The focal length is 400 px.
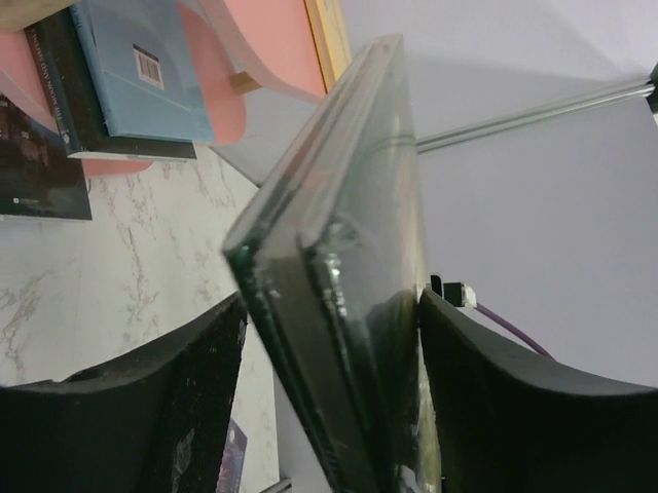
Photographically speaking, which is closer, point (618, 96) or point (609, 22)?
point (609, 22)

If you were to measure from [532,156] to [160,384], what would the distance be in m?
0.992

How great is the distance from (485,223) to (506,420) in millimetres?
900

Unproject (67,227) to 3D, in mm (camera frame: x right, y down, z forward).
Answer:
(-341, -26, 507)

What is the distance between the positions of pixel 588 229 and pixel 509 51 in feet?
1.310

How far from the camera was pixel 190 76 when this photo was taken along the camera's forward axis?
433 millimetres

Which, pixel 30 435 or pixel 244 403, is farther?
pixel 244 403

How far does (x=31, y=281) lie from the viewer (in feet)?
1.478

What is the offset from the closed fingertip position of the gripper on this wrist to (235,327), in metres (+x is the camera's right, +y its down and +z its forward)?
(-0.032, 0.008, -0.014)

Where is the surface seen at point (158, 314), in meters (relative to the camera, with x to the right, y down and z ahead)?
(-0.277, 0.105, 0.629)

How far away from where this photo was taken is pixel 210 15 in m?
0.238

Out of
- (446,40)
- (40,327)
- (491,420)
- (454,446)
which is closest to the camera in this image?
(491,420)

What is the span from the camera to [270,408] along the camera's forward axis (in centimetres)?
89.6

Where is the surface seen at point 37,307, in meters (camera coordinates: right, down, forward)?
(-0.337, 0.067, 0.451)

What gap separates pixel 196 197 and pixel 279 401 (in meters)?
0.498

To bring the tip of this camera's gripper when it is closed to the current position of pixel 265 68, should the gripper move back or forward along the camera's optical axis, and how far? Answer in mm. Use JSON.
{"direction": "forward", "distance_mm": 128}

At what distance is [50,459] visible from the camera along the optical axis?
0.177 feet

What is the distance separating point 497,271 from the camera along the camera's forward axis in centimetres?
87.9

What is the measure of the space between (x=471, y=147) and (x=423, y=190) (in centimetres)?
15.3

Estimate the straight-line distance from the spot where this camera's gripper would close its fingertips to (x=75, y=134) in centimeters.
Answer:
26.2

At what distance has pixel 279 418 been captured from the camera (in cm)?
92.2

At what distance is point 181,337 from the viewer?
10.1 cm

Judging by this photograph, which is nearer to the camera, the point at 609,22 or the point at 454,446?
the point at 454,446

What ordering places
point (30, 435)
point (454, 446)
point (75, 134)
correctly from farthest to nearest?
point (75, 134) > point (454, 446) > point (30, 435)

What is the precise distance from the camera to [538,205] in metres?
0.884

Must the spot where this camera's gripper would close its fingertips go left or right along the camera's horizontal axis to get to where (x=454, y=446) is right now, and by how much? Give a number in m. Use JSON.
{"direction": "right", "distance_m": 0.033}

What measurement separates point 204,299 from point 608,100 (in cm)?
95.5
